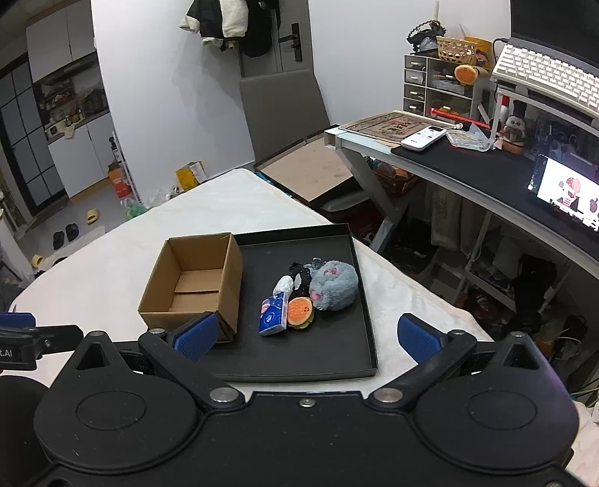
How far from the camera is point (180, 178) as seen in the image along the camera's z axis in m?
1.587

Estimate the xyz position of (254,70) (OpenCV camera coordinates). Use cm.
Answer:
(-31.5, -105.7, 141.7)

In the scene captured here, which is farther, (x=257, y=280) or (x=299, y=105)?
(x=299, y=105)

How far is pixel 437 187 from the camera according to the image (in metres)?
0.726

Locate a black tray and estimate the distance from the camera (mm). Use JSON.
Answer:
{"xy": [336, 359], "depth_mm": 412}

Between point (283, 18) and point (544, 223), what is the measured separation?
1.365m

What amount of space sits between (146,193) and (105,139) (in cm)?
119.9

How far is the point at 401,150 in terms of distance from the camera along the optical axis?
45.9 cm

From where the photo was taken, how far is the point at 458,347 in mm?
76

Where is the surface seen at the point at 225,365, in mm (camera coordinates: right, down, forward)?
(-134, 192, 414)

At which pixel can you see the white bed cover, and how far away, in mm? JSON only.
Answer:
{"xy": [93, 270], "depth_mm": 625}

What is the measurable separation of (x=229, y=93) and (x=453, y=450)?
1915 millimetres

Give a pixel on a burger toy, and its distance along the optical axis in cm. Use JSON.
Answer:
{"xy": [299, 313], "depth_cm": 45.0}

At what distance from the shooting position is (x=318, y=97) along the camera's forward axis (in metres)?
1.064

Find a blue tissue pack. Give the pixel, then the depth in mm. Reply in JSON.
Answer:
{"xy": [273, 314], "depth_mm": 446}

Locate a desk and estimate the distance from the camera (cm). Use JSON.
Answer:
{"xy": [467, 176], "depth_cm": 38.3}

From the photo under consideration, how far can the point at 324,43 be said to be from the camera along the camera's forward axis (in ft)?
3.066

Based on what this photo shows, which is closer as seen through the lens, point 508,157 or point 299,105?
point 508,157

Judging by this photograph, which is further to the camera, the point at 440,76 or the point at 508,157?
the point at 440,76

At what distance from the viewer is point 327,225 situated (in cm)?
60.5

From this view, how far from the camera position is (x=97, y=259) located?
2.162 ft

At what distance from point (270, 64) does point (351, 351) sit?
1467mm

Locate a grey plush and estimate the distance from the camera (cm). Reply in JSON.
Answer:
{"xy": [334, 286], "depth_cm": 44.4}
